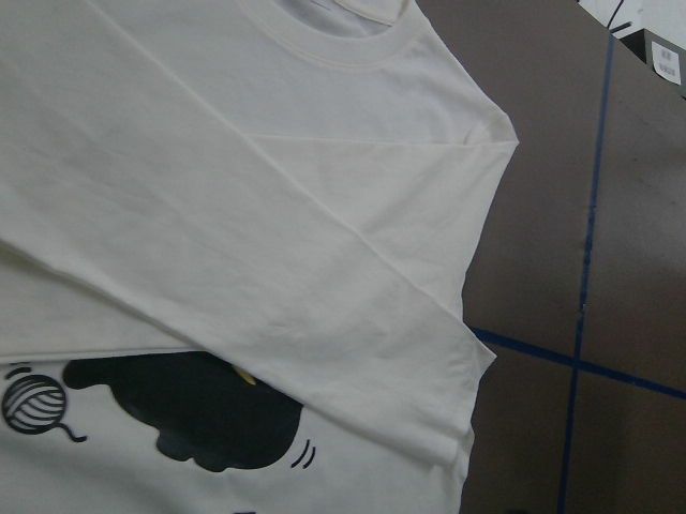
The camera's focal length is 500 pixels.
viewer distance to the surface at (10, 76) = 27cm
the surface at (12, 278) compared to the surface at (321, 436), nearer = The surface at (12, 278)
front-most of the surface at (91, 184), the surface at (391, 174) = The surface at (91, 184)
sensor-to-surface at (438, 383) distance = 41cm
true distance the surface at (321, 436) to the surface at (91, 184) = 22cm
